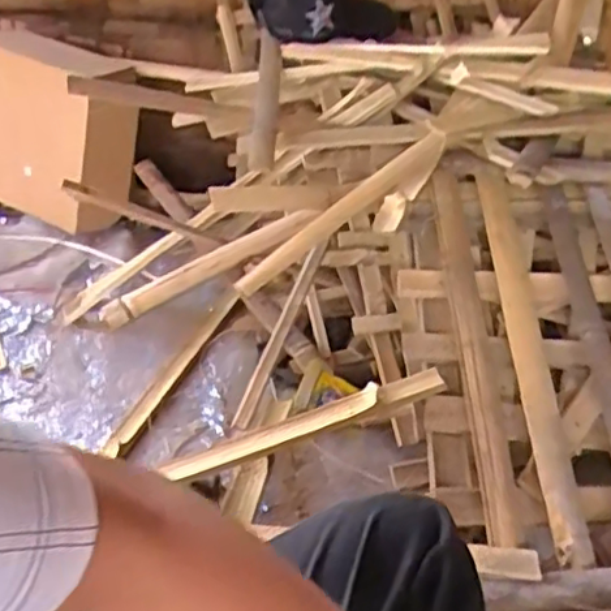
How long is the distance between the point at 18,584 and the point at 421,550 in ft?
0.924

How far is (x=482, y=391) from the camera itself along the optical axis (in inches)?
30.89

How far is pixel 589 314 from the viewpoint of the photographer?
2.836 feet

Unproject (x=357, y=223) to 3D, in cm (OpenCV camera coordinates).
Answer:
(6.6, -10.4, 98.1)

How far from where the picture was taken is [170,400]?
0.920 meters

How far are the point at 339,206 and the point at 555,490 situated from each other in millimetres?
376

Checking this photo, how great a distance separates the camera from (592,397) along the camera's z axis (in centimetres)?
80.8

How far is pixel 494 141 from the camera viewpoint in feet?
3.056

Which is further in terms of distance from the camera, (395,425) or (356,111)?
(356,111)

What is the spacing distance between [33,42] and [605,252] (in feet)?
2.943

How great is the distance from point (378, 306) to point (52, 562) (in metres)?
0.707

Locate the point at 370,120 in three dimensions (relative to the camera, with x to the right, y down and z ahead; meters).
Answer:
(0.086, -0.245, 1.022)

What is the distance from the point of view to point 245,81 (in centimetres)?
109.3

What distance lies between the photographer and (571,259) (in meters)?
0.895

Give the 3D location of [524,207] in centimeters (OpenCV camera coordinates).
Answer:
(26.7, -11.9, 93.7)

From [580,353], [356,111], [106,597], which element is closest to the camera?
[106,597]

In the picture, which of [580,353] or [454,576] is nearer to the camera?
[454,576]

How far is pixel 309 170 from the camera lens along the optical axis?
103.8 centimetres

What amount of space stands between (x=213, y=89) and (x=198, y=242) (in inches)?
9.07

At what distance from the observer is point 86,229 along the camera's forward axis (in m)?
1.273

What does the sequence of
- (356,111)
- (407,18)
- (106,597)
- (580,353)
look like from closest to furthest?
(106,597) < (580,353) < (356,111) < (407,18)

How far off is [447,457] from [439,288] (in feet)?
0.635

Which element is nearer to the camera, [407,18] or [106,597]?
[106,597]
